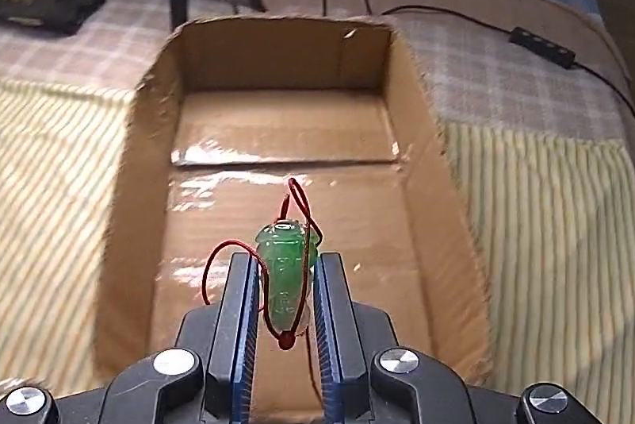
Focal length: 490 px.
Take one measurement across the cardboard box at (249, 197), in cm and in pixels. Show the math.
True size: about 18.3 cm
Opposite edges: (115, 196), (461, 199)
Size in pixels = sqrt((461 - 115)^2 + (199 - 196)^2) = 346 px
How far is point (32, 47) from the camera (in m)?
0.44
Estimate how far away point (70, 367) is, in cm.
23.7
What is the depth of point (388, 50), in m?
0.35
